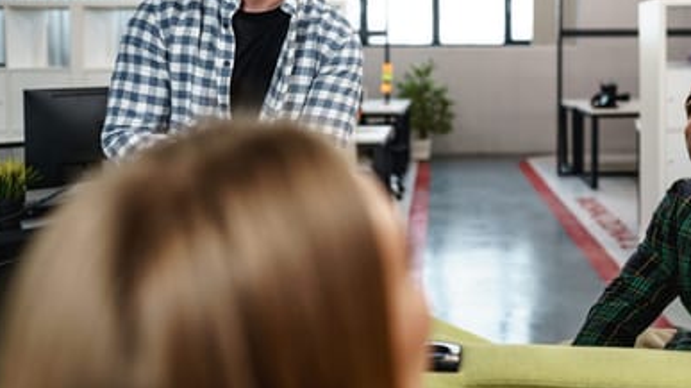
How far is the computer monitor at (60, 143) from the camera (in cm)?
255.5
